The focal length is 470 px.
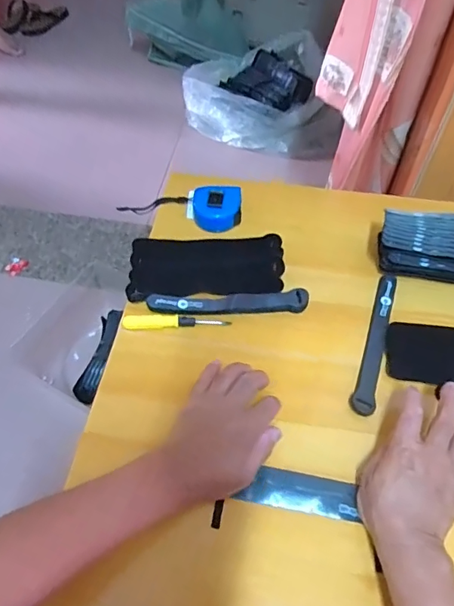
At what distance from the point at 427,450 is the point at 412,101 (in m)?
0.613

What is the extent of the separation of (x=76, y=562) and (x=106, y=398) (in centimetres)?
18.1

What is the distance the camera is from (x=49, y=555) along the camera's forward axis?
34.4 centimetres

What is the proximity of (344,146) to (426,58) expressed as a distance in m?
0.214

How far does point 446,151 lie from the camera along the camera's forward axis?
0.711 meters

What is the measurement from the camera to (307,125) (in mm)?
1494

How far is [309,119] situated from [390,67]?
761mm

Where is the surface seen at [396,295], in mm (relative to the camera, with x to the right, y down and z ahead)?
(217, -10, 597)

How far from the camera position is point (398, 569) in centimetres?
38.9

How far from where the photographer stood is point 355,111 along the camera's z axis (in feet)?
2.779

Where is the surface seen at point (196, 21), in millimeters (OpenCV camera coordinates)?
(-111, -1013, 1682)

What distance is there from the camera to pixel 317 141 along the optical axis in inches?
59.41

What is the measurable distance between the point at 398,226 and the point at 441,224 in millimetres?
53

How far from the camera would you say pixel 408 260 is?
588mm

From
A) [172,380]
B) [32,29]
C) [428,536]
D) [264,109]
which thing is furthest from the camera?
[32,29]

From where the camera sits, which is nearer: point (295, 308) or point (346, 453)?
point (346, 453)

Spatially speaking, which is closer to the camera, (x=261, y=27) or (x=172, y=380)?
(x=172, y=380)

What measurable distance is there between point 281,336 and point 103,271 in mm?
792

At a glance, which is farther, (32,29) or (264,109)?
(32,29)

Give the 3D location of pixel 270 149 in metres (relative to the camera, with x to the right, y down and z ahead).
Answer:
(0.144, -0.508, 1.546)

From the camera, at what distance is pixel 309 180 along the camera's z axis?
1.558 meters

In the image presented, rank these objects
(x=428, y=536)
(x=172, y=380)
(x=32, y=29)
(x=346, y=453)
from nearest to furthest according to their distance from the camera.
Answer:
(x=428, y=536)
(x=346, y=453)
(x=172, y=380)
(x=32, y=29)

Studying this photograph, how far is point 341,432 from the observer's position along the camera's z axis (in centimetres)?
50.0
